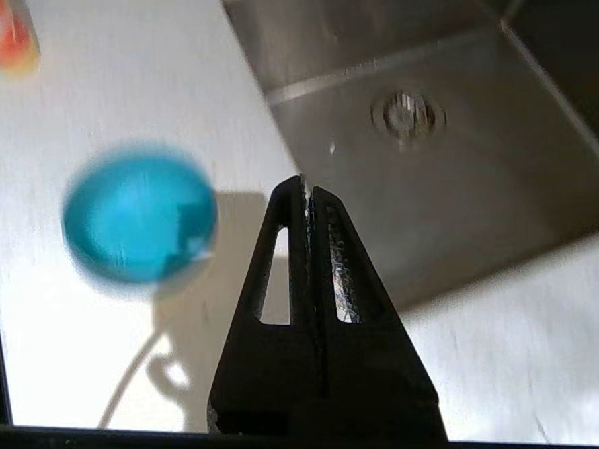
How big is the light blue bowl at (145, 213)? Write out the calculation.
True size ~ 12.2 cm
Edge pixels: (75, 256), (205, 178)
Size in the image = sqrt((205 - 75)**2 + (256 - 178)**2) = 152 px
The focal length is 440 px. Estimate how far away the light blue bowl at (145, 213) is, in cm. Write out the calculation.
Depth = focal length * true size / size in the image = 440 * 12.2 / 152 = 35.3 cm
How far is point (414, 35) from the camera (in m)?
0.692
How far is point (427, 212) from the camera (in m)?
0.638
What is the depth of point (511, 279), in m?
0.366
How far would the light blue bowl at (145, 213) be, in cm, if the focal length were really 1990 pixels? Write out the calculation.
Depth = focal length * true size / size in the image = 1990 * 12.2 / 152 = 159.7 cm
